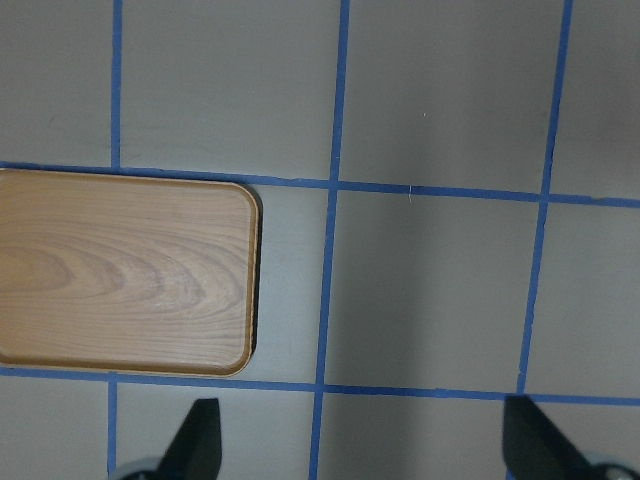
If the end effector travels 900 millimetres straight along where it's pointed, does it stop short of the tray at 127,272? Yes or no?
No.
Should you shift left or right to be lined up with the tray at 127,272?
left
